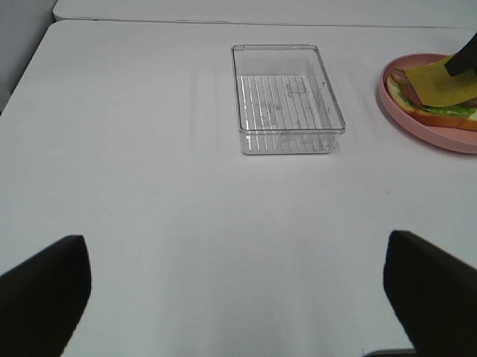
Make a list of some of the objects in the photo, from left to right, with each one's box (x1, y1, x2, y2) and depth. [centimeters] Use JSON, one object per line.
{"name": "clear plastic basket", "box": [232, 45, 345, 155], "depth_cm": 55.3}
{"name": "pink plate", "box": [379, 54, 477, 154], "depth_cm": 48.1}
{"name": "sandwich", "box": [386, 57, 477, 131], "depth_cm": 52.3}

